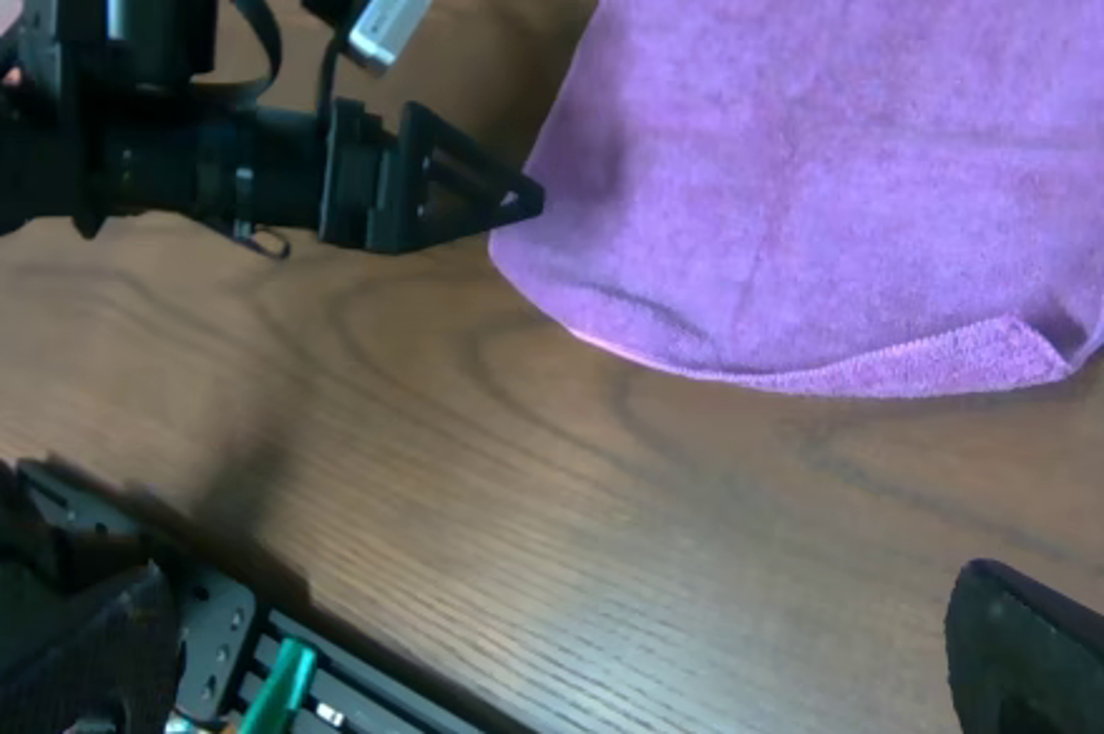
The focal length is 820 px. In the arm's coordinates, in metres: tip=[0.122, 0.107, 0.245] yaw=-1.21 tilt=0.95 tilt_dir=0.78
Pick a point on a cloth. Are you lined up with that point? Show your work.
Cloth: pixel (851, 142)
Going straight down, the gripper lands at: (895, 666)
Error right in the picture: about 0.014 m (as if seen from straight overhead; perspective puts the point's pixel left of the landing spot)
Error up in the picture: about 0.226 m
Picture right, in the arm's axes = (cos(yaw), sin(yaw)) = (cos(-1.21), sin(-1.21)) = (0.353, -0.936)
Picture up, in the arm's axes = (-sin(yaw), cos(yaw)) = (0.936, 0.353)
Move = error right * picture right + error up * picture up = 0.014 * (0.353, -0.936) + 0.226 * (0.936, 0.353) = (0.216, 0.067) m
Target = tip + move = (0.122, 0.107) + (0.216, 0.067) = (0.338, 0.174) m
Length of the move = sqrt(0.216^2 + 0.067^2) = 0.226 m
Lined up (within 0.02 m)? 0.226 >= 0.02, so no
